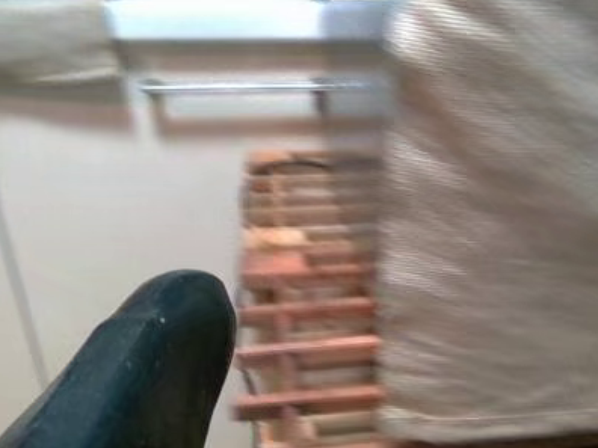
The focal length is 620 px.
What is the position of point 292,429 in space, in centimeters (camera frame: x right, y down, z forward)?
(-0.3, 11.6, 34.6)

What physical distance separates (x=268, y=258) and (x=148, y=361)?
1.413 feet

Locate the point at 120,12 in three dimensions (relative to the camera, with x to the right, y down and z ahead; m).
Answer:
(-0.182, -0.217, 0.661)

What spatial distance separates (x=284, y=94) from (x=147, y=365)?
0.663m

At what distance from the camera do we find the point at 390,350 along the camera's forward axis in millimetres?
286

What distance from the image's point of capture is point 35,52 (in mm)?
666

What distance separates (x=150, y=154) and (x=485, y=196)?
56.6 centimetres

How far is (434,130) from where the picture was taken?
231 mm

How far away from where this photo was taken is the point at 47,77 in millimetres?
685

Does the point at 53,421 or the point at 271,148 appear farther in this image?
the point at 271,148

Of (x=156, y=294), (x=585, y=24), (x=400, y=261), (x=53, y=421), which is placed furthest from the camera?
(x=400, y=261)

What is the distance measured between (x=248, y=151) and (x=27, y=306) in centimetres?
35.8

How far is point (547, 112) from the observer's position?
21.8 centimetres

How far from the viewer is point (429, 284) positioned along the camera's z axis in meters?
0.262

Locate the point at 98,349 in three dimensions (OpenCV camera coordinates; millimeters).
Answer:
(-23, 15, 74)

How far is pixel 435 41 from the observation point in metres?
0.215

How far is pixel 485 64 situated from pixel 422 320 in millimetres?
117

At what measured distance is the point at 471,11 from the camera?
20.8 cm

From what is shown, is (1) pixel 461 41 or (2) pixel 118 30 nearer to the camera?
(1) pixel 461 41

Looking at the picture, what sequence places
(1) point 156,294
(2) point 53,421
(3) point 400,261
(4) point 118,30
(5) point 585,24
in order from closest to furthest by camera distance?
(2) point 53,421
(1) point 156,294
(5) point 585,24
(3) point 400,261
(4) point 118,30

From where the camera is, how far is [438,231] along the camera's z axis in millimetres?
250

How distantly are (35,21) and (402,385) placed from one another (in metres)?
0.555

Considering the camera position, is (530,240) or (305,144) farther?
(305,144)
